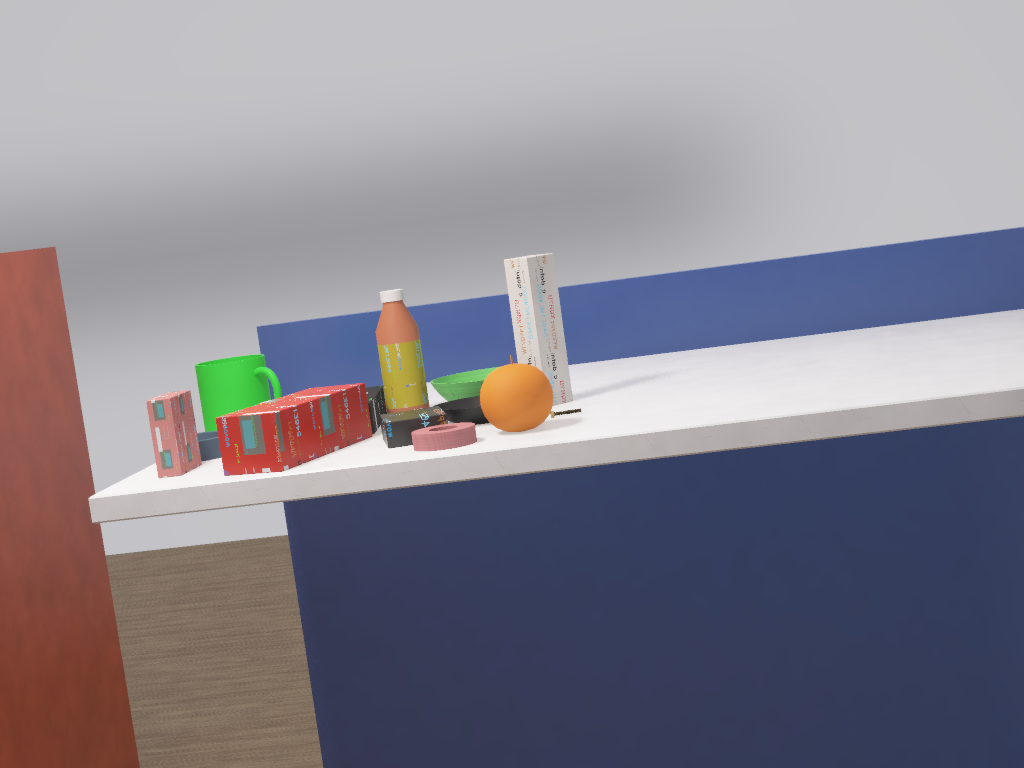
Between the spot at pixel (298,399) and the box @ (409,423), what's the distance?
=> 0.13 meters.
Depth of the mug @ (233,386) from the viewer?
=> 2.30 meters.
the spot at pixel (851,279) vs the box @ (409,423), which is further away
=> The spot at pixel (851,279).
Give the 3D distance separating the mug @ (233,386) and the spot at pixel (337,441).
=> 0.28 meters.
